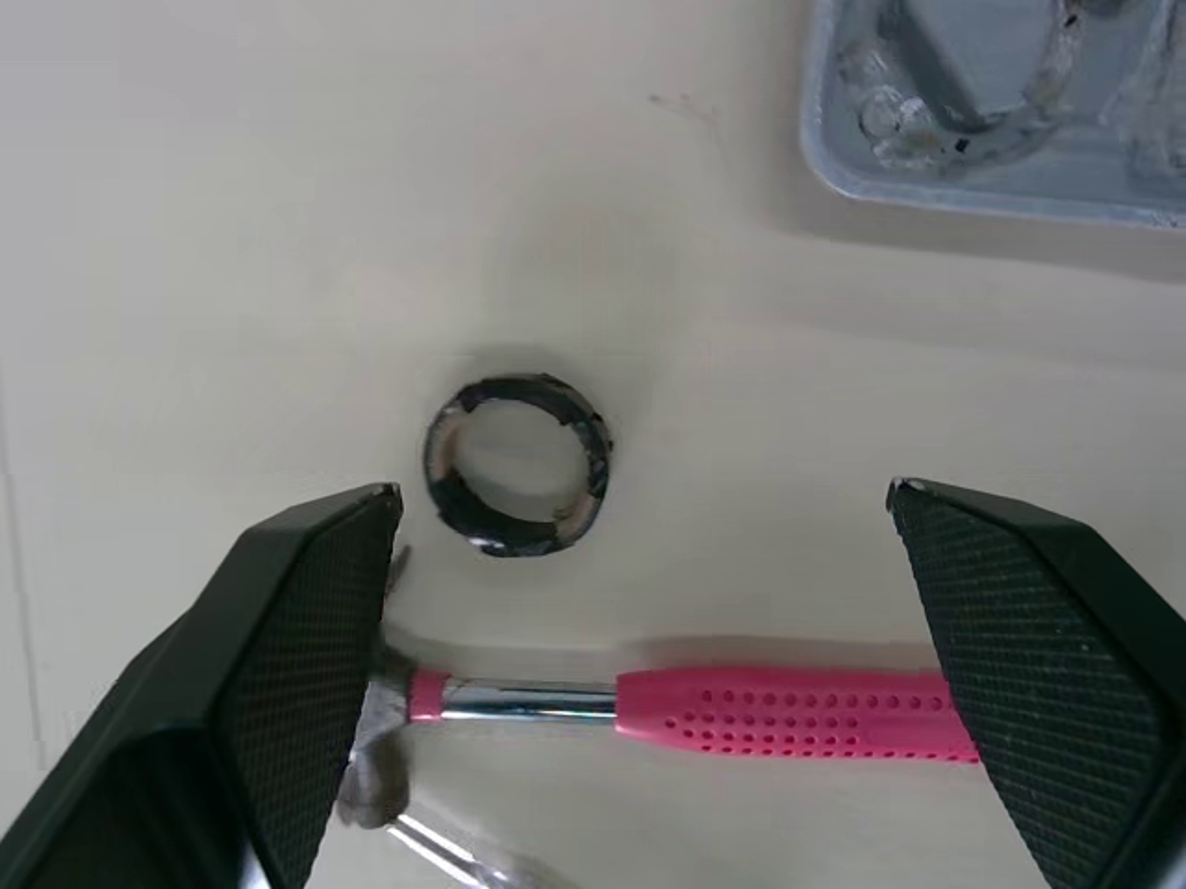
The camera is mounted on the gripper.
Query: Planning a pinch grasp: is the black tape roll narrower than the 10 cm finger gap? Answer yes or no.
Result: yes
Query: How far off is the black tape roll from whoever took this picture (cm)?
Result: about 18.2 cm
